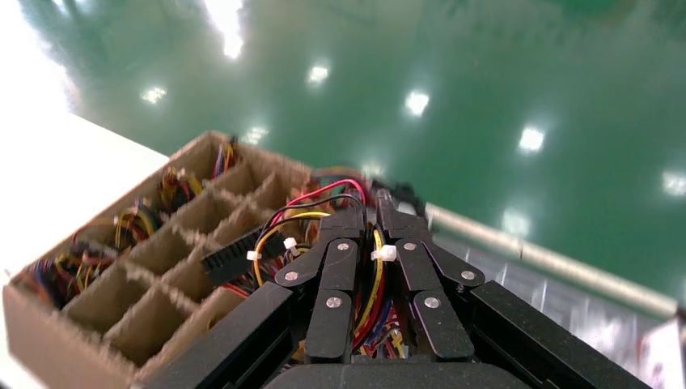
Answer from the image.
Quick one: depth of the spot at pixel (127, 366)?
41.4 cm
The spot at pixel (199, 232) — depth?
61.9 cm
what is distance of the spot at pixel (83, 307) to the camera
48.8 cm
For this image, determine the depth of the spot at pixel (154, 314).
49.6 cm
please estimate depth for the spot at pixel (142, 175)
99.0 cm
Which of these is closer to the viewer: the spot at pixel (133, 210) or the spot at pixel (280, 195)?
the spot at pixel (133, 210)
